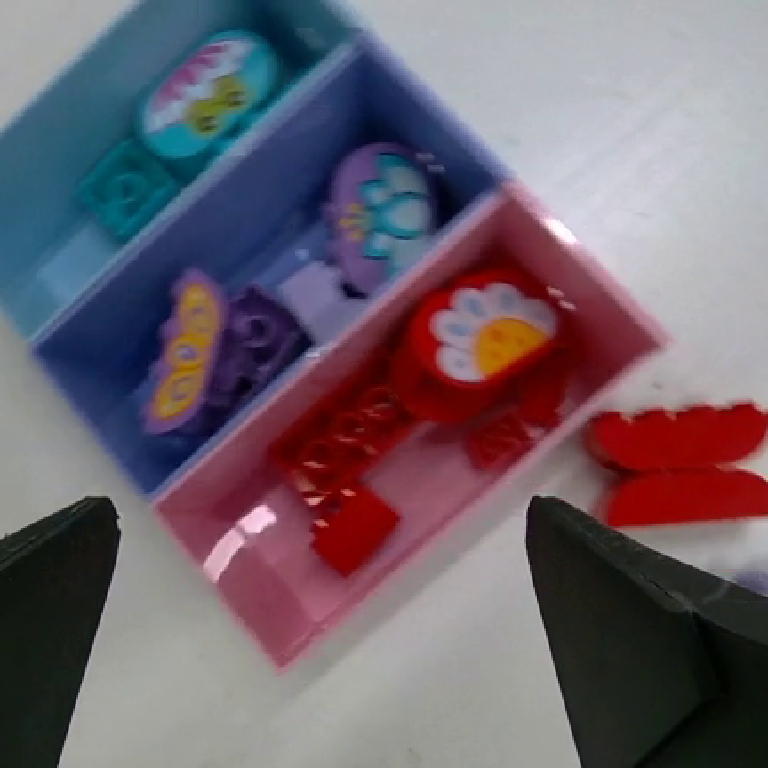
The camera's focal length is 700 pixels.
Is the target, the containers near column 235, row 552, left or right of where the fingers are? left
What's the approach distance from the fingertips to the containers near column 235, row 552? 5.8 cm
